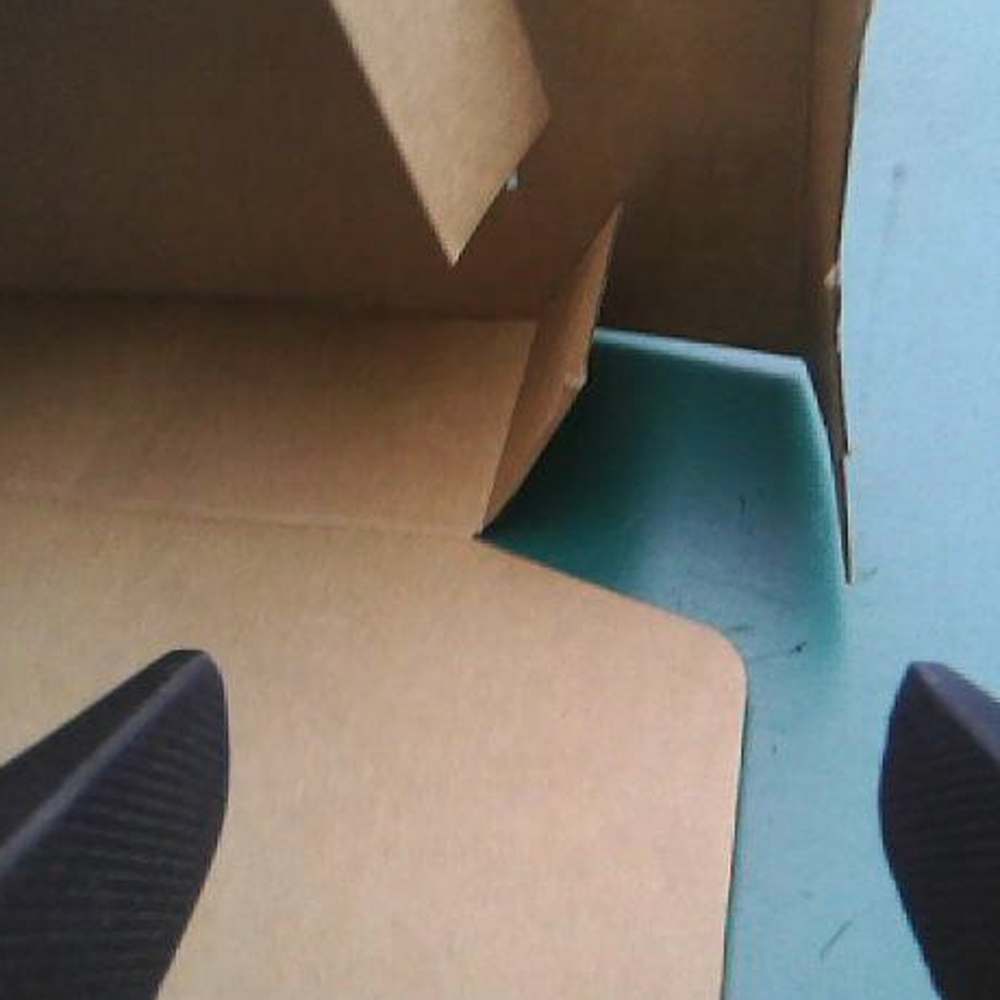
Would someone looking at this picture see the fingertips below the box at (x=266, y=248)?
Yes.
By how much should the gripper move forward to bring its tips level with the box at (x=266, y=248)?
28.1 centimeters.
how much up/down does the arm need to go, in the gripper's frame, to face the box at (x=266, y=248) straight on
0.4 centimeters up.
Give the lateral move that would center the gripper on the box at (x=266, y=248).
10.1 centimeters left.
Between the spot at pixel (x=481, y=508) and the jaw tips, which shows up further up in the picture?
The spot at pixel (x=481, y=508).
